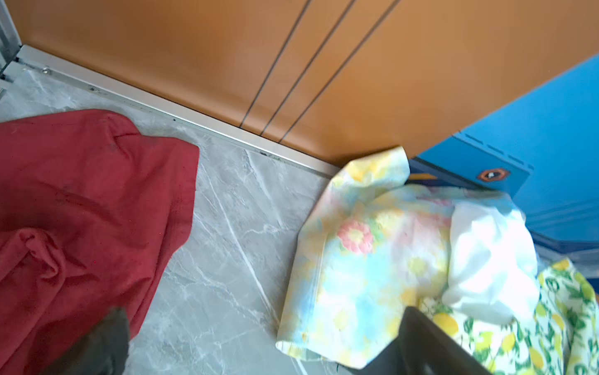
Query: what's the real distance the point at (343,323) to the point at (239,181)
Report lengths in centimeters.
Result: roughly 21.7 centimeters
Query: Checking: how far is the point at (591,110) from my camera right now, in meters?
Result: roughly 0.370 meters
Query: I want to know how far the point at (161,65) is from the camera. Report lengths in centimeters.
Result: roughly 35.2 centimeters
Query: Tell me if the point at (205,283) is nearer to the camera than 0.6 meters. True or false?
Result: true
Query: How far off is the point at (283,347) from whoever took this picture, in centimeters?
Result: roughly 35.4 centimeters
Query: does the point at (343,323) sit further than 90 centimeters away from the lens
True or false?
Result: false
